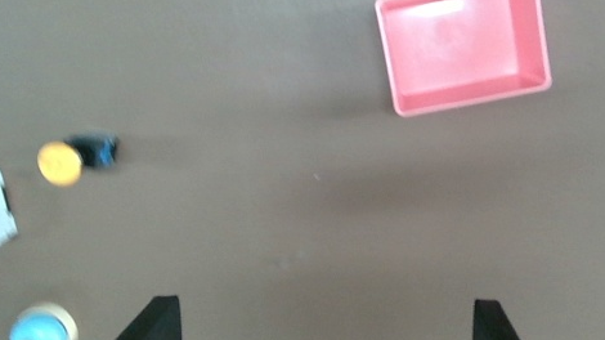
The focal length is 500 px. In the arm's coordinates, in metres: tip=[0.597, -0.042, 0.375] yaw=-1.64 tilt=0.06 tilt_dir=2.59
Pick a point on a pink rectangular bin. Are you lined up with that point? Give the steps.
Pink rectangular bin: pixel (462, 41)
Where the gripper would land: (360, 128)
Error right in the image ≈ 0.108 m
Error up in the image ≈ 0.090 m
Image right, in the arm's axes = (cos(yaw), sin(yaw)) = (cos(-1.64), sin(-1.64)) = (-0.069, -0.998)
Image up, in the arm's axes = (-sin(yaw), cos(yaw)) = (0.998, -0.069)
Move = error right · image right + error up · image up = 0.108 · (-0.069, -0.998) + 0.090 · (0.998, -0.069) = (0.082, -0.114) m
New position = tip + move = (0.597, -0.042) + (0.082, -0.114) = (0.679, -0.156) m
Distance to move = √(0.082² + (-0.114)²) = 0.140 m
Lined up (within 0.02 m)? 0.140 ≥ 0.02, so no
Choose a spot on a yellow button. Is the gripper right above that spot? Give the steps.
Yellow button: pixel (59, 160)
Where the gripper would land: (360, 128)
Error right in the image ≈ -0.280 m
Error up in the image ≈ -0.014 m
Image right, in the arm's axes = (cos(yaw), sin(yaw)) = (cos(-1.64), sin(-1.64)) = (-0.069, -0.998)
Image up, in the arm's axes = (-sin(yaw), cos(yaw)) = (0.998, -0.069)
Move = error right · image right + error up · image up = -0.280 · (-0.069, -0.998) + (-0.014) · (0.998, -0.069) = (0.005, 0.280) m
New position = tip + move = (0.597, -0.042) + (0.005, 0.280) = (0.602, 0.238) m
Distance to move = √(0.005² + 0.280²) = 0.280 m
Lined up (within 0.02 m)? 0.280 ≥ 0.02, so no
